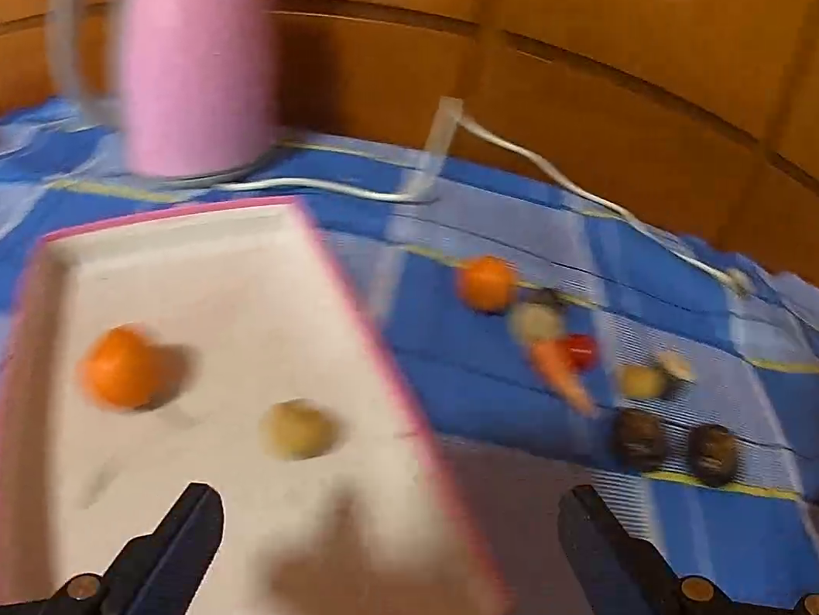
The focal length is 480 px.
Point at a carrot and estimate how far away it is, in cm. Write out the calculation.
Location: (549, 359)
Edge pixels: (540, 340), (575, 409)
Apparent size = sqrt((575 - 540)^2 + (409 - 340)^2) = 77 px
Actual size ≈ 4.8 cm
Distance = focal length * actual size / apparent size = 480 * 4.8 / 77 = 29.9 cm
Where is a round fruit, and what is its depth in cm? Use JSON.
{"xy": [120, 372], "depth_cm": 18.9}
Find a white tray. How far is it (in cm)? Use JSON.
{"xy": [352, 565], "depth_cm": 18.0}
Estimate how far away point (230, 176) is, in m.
0.373
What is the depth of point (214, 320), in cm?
26.3
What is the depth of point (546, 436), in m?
0.253
